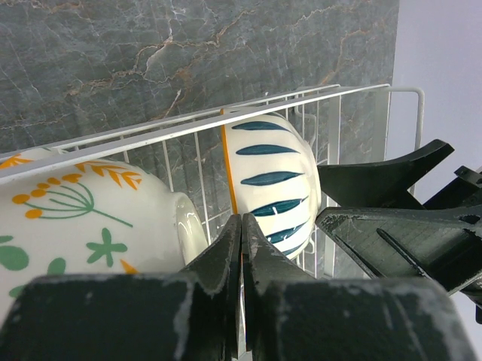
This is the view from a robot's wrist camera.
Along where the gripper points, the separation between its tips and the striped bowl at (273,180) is 1.9 cm.
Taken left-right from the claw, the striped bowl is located 1.7 cm right.
